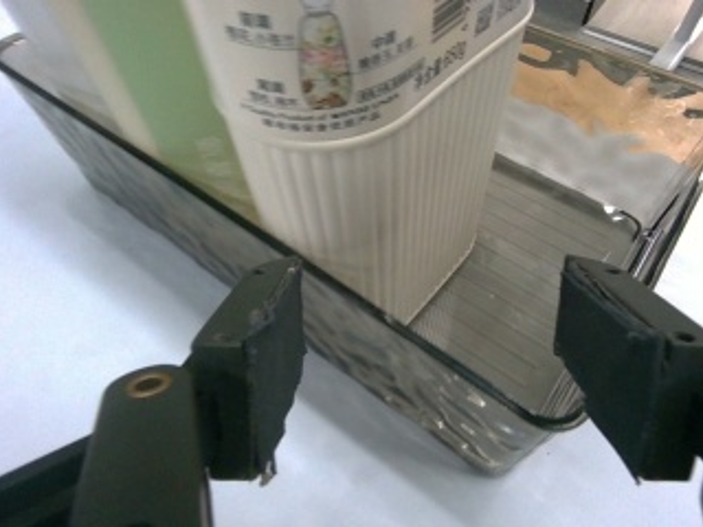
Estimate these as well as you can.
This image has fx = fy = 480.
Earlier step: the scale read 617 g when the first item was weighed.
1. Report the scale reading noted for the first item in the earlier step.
The scale read 617 g for the first item.
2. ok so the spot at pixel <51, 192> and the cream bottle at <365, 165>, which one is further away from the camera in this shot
spot at pixel <51, 192>
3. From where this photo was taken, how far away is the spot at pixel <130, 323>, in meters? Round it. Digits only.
0.22
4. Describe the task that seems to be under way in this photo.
The gripper seems to be placing items into a container or taking them out of it.
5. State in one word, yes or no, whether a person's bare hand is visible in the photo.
No
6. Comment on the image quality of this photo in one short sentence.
The photo is brightly lit but somewhat soft and grainy, so the small print is hard to read.
